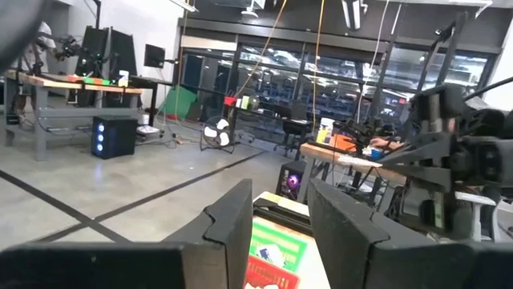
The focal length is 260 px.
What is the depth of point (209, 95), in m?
5.396
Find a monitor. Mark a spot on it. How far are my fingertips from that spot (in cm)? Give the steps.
Where the fingertips would meet: pixel (282, 192), depth ≈ 11.0 cm
Monitor: pixel (154, 52), depth ≈ 388.0 cm
Ahead = object depth − fingertip depth = 388.0 − 11.0 = 377.0 cm
Right of the fingertips ≈ -156.9 cm
Down from the fingertips ≈ -143.6 cm
Distance = √(ahead² + right² + down²) = √(377.0² + (-156.9)² + (-143.6)²) = 432.9 cm
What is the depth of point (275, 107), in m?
4.412
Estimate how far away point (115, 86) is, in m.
3.281
